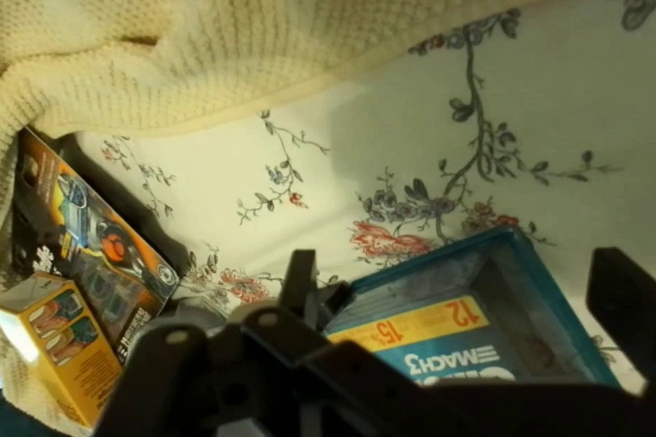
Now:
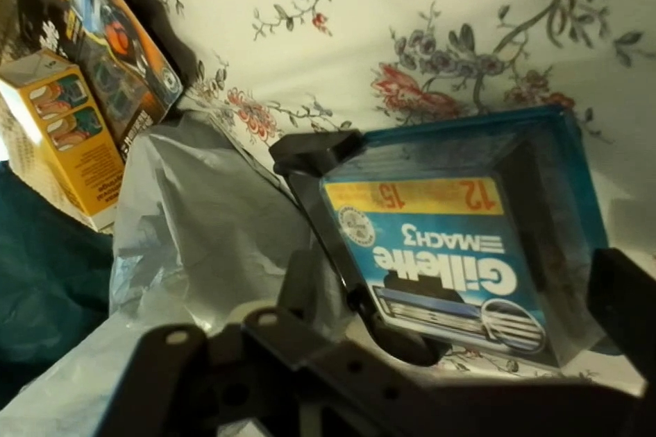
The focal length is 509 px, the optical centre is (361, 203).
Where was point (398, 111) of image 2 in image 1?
[377, 257]
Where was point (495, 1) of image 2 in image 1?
[434, 158]
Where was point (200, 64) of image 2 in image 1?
[191, 254]
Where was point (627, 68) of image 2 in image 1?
[547, 187]
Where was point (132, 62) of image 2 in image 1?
[128, 266]
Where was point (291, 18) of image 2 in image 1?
[271, 201]
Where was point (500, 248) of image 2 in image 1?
[495, 355]
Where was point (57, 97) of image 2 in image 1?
[55, 314]
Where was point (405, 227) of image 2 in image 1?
[407, 358]
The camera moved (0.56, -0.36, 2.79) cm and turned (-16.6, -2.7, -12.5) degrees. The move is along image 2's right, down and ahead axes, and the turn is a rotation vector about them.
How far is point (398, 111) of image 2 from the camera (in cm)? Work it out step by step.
Same point in image 1: (377, 257)
Lens distortion: small
Without the rotation = (377, 257) rotated by (16.6, 2.7, 12.5) degrees = (405, 114)
Disparity in x = 405 - 398 = 7 px, too small to triangulate
Depth by eye ~ 20.6 cm
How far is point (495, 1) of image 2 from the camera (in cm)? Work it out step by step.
Same point in image 1: (434, 158)
Lens distortion: small
Without the rotation = (434, 158) rotated by (16.6, 2.7, 12.5) degrees = (490, 23)
Disparity in y = 23 - 1 = 22 px
Pixels from centre = 23 - 203 = -180 px
Depth = (focal length * move down - pixels from centre * move ahead) / disparity = (509 * (-0.36) - (-180) * 2.79) / 22 = (-183.24 - (-502.2)) / 22 = 318.96 / 22 = 14.5 cm
